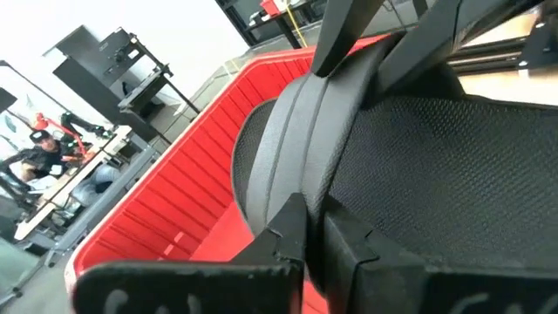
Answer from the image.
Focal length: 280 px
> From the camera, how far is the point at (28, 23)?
342.7 centimetres or so.
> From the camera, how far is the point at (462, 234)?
11.4 centimetres or so.
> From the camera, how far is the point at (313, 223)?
9.0 centimetres or so.
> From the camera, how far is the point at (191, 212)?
62.5 centimetres or so.
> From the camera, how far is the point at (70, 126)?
285.0 centimetres or so.
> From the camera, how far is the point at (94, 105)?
368.5 centimetres or so.
